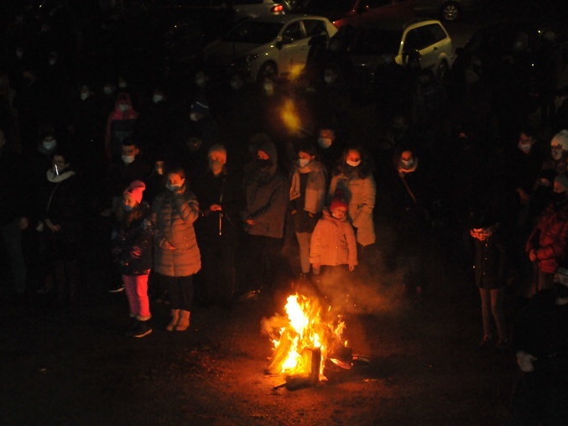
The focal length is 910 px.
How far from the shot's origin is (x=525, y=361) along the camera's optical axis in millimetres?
7216

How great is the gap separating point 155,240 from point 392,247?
3.00 meters

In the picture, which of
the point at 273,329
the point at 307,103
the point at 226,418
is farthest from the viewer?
the point at 307,103

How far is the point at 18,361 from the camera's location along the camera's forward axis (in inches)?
377

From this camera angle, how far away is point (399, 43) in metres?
19.0

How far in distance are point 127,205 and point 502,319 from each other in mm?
4315

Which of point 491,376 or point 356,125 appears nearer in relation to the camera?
point 491,376

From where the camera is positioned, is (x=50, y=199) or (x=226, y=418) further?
(x=50, y=199)

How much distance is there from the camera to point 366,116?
1582 centimetres

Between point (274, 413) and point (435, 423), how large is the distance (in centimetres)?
147

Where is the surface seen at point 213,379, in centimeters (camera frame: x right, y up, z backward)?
(-72, -169, -921)

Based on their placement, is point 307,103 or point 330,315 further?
point 307,103

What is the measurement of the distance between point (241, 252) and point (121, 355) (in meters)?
2.40

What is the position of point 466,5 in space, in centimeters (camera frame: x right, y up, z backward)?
(645, 736, -3204)

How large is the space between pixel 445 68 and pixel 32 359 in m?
13.2

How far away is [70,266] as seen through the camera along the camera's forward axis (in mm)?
11213

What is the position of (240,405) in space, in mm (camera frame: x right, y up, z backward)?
(-414, -1827, -8588)

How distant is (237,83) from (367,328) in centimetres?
615

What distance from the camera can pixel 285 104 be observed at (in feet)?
47.8

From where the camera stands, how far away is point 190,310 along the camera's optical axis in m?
10.6

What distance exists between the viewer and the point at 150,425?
8215 millimetres

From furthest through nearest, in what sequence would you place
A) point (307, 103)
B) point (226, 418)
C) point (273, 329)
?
point (307, 103)
point (273, 329)
point (226, 418)

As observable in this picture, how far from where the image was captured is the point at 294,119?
13.9 meters
